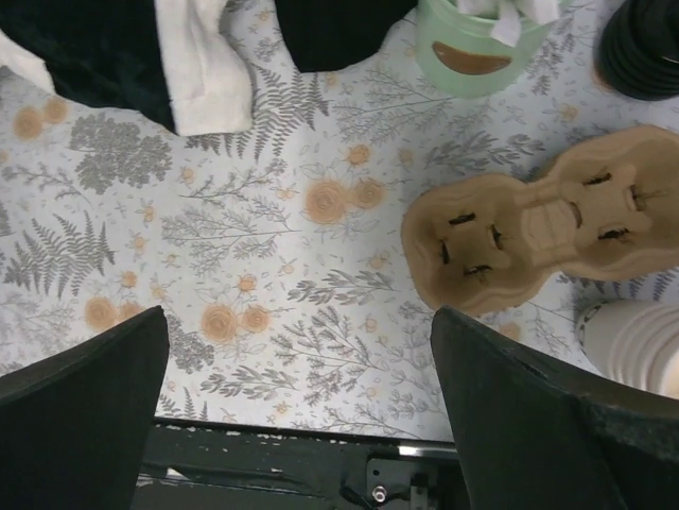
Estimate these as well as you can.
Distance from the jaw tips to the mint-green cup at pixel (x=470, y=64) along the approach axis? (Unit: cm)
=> 24.9 cm
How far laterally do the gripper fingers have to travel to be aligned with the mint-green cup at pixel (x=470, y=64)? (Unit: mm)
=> Right by 127 mm
